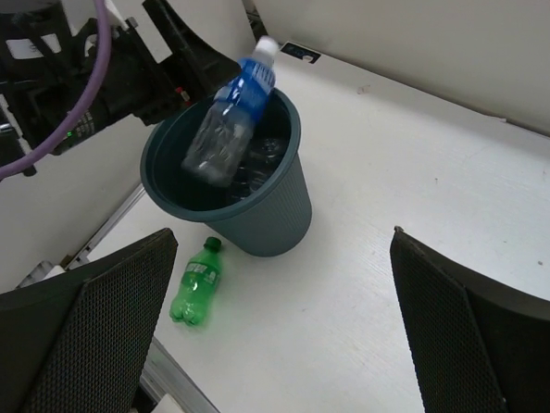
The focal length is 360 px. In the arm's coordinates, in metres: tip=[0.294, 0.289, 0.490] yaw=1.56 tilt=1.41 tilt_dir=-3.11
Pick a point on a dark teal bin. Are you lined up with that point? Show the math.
Dark teal bin: pixel (266, 223)
Where the gripper would land if it went straight down: (372, 357)
Gap right in the picture ≈ -0.123 m
Gap up in the picture ≈ 0.166 m
Picture right, in the arm's axes = (cos(yaw), sin(yaw)) = (cos(1.56), sin(1.56)) = (0.011, 1.000)
Picture up, in the arm's axes = (-sin(yaw), cos(yaw)) = (-1.000, 0.011)
Move = gap right * picture right + gap up * picture up = -0.123 * (0.011, 1.000) + 0.166 * (-1.000, 0.011) = (-0.167, -0.121) m
Target = tip + move = (0.294, 0.289) + (-0.167, -0.121) = (0.127, 0.168) m
Distance to move = sqrt((-0.167)^2 + (-0.121)^2) = 0.206 m
Lined up (within 0.02 m)? 0.206 >= 0.02, so no
